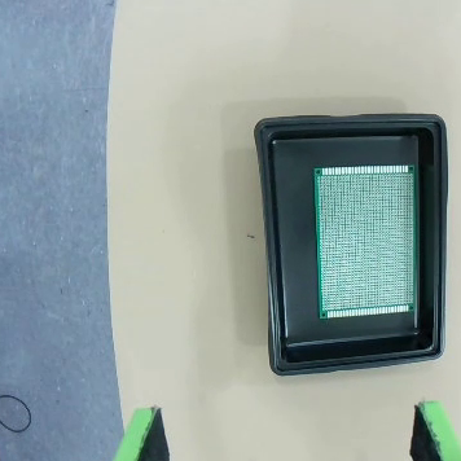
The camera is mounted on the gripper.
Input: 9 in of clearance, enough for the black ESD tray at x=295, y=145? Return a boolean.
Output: true
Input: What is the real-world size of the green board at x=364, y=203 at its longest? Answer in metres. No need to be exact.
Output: approx. 0.12 m
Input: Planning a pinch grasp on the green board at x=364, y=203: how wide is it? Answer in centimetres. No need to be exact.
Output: approx. 8 cm
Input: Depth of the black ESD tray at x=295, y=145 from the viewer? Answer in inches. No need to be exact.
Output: approx. 13 in
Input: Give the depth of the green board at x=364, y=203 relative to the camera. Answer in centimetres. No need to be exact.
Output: approx. 35 cm
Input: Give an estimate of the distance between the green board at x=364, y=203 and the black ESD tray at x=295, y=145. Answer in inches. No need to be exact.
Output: approx. 3 in
